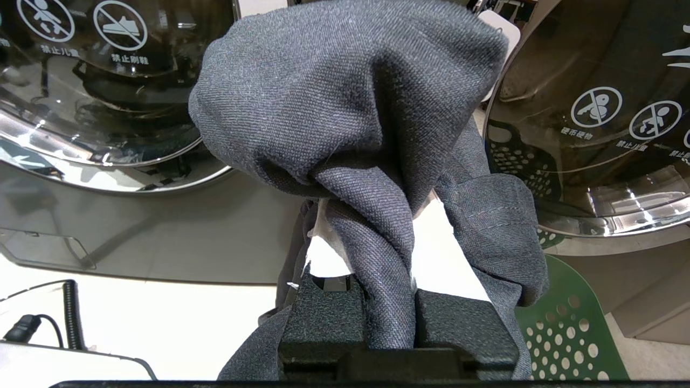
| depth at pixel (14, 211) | 585 mm |
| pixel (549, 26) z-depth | 346 mm |
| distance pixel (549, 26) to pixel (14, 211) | 830 mm |
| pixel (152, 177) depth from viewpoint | 521 mm |
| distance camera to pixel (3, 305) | 675 mm |
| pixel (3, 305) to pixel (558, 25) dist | 1024 mm |
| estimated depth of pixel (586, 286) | 535 mm |
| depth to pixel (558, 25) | 345 mm |
